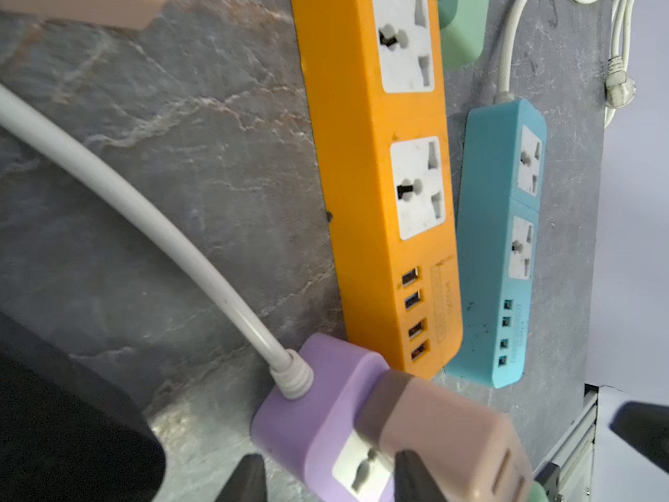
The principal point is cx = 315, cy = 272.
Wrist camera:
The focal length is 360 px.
Estimate the orange power strip's position minus the fingertip point, component-wise along the camera axes x right, y up, z backward, in cm. -> 1.4, 13.1, -2.1
